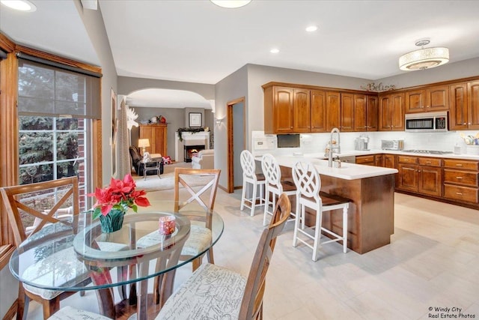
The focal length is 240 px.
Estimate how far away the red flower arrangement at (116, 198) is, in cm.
138.7
